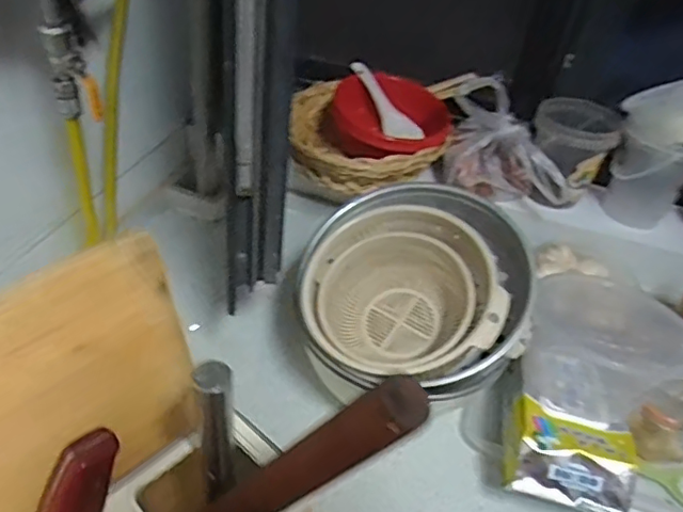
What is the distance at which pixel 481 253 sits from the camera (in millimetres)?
679

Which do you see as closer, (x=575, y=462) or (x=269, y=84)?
(x=269, y=84)

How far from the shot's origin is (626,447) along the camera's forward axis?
0.632 meters

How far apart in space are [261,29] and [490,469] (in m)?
0.527

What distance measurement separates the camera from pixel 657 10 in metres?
0.930

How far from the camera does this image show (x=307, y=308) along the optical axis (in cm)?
66.3

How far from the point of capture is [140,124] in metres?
0.940

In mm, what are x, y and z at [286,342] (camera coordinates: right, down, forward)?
(-76, 120, 832)

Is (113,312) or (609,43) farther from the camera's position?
(609,43)

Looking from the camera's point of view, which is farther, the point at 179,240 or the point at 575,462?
the point at 179,240

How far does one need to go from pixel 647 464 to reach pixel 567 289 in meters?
0.225

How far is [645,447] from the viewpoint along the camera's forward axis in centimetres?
74.7

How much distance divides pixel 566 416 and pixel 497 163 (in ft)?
1.301

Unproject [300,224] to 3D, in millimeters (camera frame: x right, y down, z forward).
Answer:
(-72, -55, 1052)

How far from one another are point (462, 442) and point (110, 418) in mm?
437

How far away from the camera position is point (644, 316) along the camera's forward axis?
2.389ft

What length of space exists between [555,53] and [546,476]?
0.618 meters

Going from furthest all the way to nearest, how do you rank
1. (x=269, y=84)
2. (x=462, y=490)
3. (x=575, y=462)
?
(x=462, y=490) → (x=575, y=462) → (x=269, y=84)

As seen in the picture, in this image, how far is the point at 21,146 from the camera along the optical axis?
65.9 centimetres

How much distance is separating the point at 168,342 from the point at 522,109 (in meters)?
0.798

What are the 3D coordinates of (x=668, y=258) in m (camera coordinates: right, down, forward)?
(0.463, 0.004, 0.881)

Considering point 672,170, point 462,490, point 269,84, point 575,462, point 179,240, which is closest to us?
point 269,84

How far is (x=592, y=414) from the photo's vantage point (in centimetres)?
66.8
